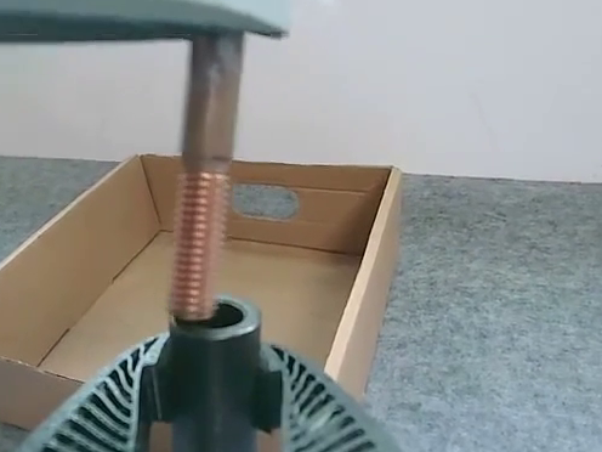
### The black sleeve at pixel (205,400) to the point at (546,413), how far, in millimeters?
Best guess: 210 mm.

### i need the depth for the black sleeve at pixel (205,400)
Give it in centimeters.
Close to 10.3 cm.

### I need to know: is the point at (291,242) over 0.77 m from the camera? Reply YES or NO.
NO

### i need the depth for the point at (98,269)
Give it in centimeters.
34.1 cm, roughly.

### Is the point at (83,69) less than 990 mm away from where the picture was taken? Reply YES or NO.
YES

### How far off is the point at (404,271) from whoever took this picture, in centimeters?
It's 35.5 cm away.

